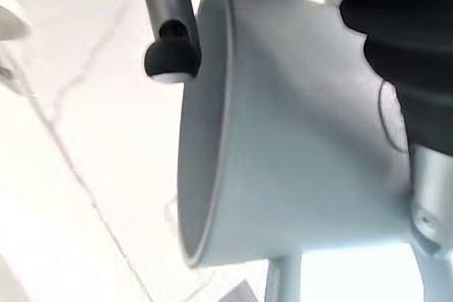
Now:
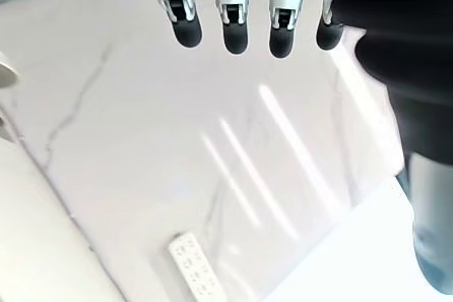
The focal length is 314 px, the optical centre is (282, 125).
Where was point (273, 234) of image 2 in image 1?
hidden
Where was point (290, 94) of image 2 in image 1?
hidden
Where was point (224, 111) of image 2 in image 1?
hidden
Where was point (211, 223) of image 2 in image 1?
hidden
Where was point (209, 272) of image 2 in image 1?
hidden
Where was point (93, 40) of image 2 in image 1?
[106, 2]
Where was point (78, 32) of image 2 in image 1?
out of view
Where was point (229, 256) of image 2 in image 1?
hidden
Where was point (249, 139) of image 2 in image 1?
hidden
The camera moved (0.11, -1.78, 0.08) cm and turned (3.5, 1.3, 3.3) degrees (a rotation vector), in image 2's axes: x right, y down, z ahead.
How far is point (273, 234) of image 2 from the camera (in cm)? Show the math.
In image 1: hidden, so can't triangulate
Depth ≈ 89.3 cm
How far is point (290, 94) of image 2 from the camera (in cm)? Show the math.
In image 1: hidden, so can't triangulate
Depth ≈ 100.6 cm
